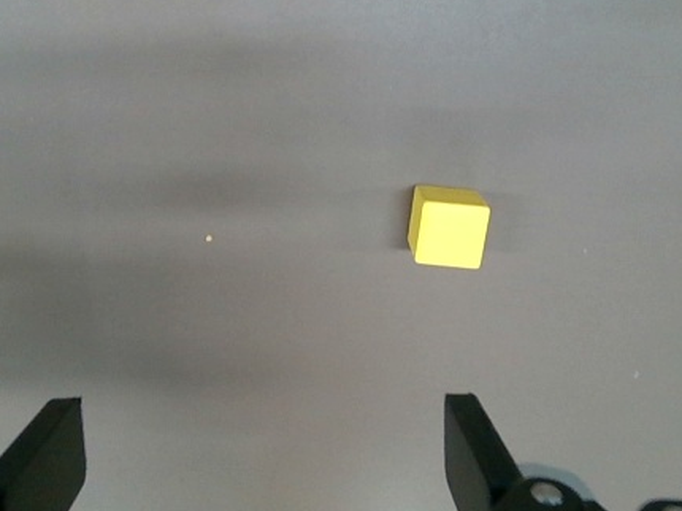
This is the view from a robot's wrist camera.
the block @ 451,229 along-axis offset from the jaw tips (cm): 29.2
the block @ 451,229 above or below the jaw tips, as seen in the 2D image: above
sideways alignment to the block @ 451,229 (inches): right by 4.8
